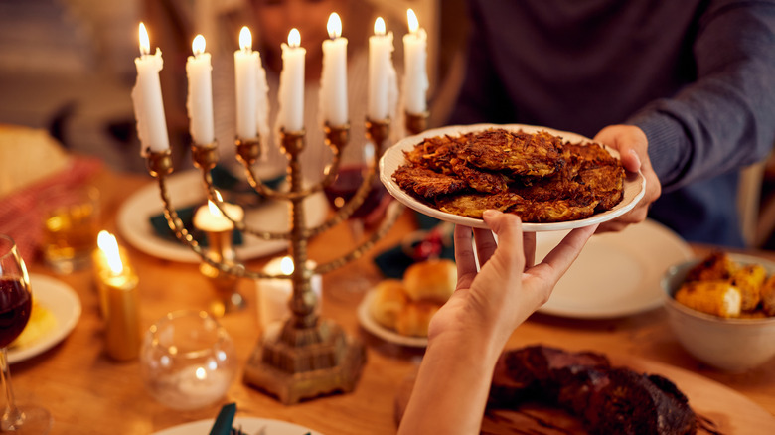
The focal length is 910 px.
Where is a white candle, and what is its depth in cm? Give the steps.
Position in the image: (149, 98)
Opposite edges: (142, 23), (153, 151)
Span in pixels = sqrt((153 - 142)**2 + (151 - 23)**2) = 128 px
Physical span ~ 11.3 cm
Distance = focal length * physical span / span in pixels = 910 * 11.3 / 128 = 80.3 cm
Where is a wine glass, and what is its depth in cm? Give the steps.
Position in the image: (366, 209)
Opposite edges: (360, 290), (366, 144)
Span in pixels = sqrt((366 - 360)**2 + (290 - 144)**2) = 146 px
Physical span ~ 16.8 cm
Distance = focal length * physical span / span in pixels = 910 * 16.8 / 146 = 104.7 cm
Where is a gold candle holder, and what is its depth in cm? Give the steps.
Position in the image: (303, 333)
Opposite edges: (281, 132), (307, 398)
Span in pixels = sqrt((307 - 281)**2 + (398 - 132)**2) = 267 px
Physical span ~ 26.9 cm
Distance = focal length * physical span / span in pixels = 910 * 26.9 / 267 = 91.7 cm
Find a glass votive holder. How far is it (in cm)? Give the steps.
Position in the image: (188, 360)
Opposite edges: (181, 311), (194, 408)
Span in pixels = sqrt((194 - 181)**2 + (408 - 311)**2) = 98 px
Physical span ~ 9.4 cm
Distance = focal length * physical span / span in pixels = 910 * 9.4 / 98 = 87.3 cm
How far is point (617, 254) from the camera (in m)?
1.137
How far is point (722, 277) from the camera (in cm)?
92.4
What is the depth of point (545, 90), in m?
1.420
